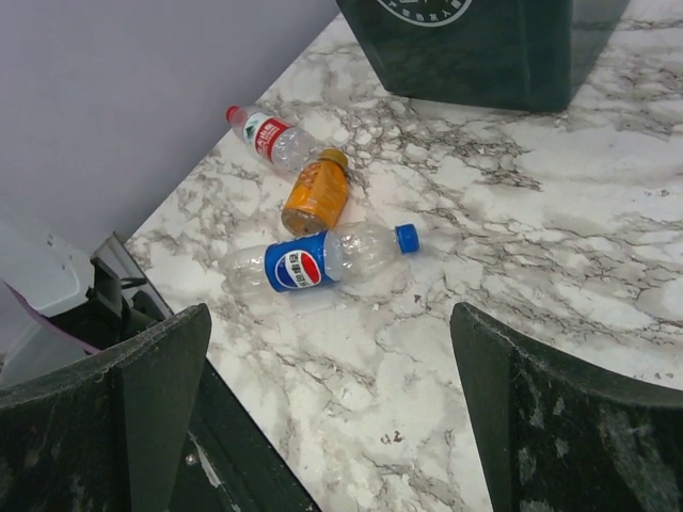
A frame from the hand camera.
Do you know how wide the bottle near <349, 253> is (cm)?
Approx. 5.5 centimetres.
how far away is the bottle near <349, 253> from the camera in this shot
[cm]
Approx. 48.4 centimetres.
